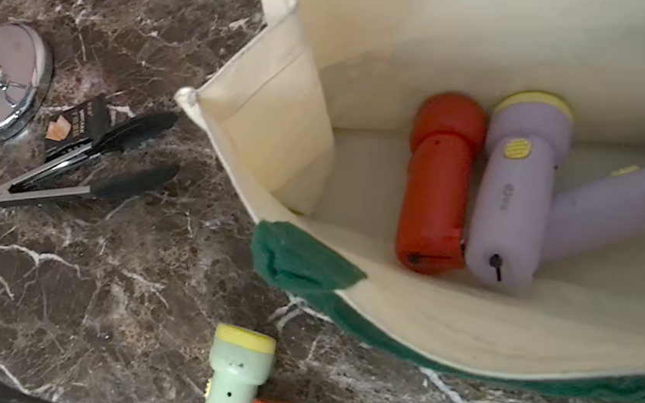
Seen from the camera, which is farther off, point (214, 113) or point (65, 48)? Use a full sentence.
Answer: Looking at point (214, 113) and point (65, 48), the one further back is point (65, 48).
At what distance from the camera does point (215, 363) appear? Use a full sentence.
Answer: The z-distance from the camera to point (215, 363) is 37.4 centimeters.
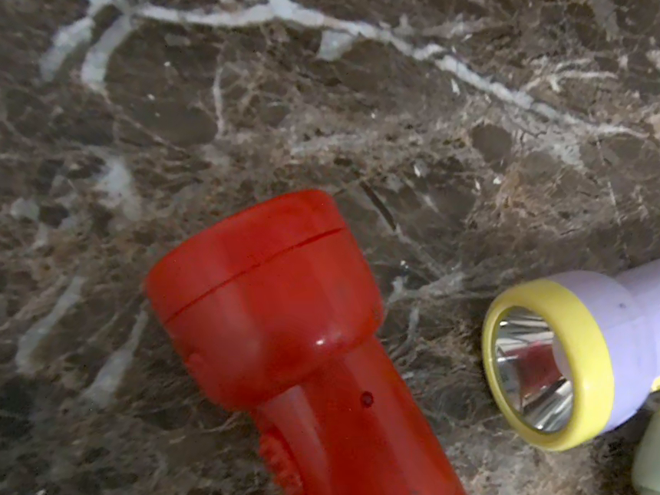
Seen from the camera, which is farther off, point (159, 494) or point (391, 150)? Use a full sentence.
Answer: Looking at point (159, 494) and point (391, 150), the one further back is point (391, 150).
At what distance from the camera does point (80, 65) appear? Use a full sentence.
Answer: The z-distance from the camera to point (80, 65) is 15.7 centimeters.
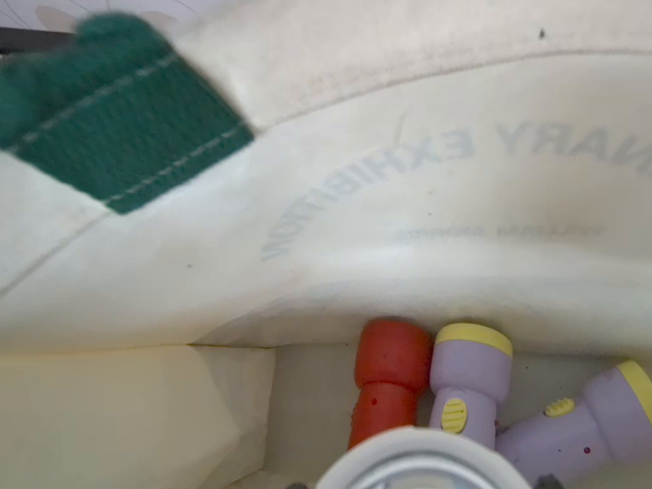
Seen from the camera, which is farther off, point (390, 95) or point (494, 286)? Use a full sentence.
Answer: Looking at point (390, 95) and point (494, 286), the one further back is point (494, 286).
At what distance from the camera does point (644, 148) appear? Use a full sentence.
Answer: The z-distance from the camera to point (644, 148) is 10.2 centimeters.
